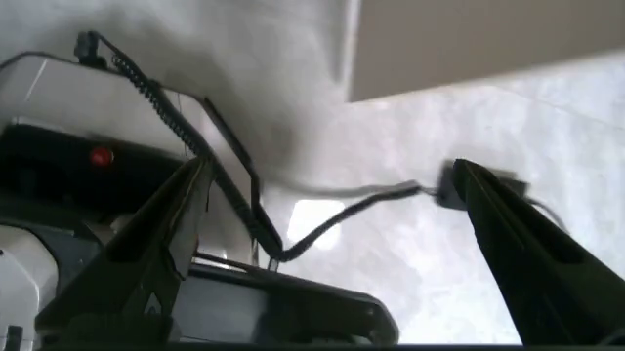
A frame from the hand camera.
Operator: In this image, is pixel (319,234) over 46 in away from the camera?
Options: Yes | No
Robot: No
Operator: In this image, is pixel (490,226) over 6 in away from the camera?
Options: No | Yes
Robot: No
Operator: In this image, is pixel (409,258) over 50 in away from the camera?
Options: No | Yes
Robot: No
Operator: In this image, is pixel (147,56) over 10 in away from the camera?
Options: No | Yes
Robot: Yes
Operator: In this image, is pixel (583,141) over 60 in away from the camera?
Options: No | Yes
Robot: No
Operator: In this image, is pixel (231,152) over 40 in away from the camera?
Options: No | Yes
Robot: No
